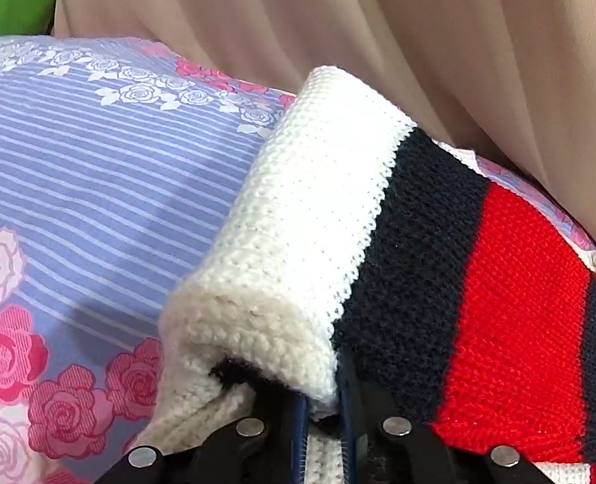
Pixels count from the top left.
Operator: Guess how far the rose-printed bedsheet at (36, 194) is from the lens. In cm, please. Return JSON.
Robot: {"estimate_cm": 13.1}
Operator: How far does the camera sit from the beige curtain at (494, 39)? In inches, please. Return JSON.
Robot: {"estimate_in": 7.7}
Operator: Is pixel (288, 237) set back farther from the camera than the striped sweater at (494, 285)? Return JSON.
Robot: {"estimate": false}
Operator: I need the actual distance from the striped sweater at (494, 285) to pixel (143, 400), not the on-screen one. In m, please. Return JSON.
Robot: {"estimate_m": 0.157}
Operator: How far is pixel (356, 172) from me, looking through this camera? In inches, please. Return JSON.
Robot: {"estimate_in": 6.0}
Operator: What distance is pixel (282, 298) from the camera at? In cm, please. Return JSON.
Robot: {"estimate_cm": 10.0}
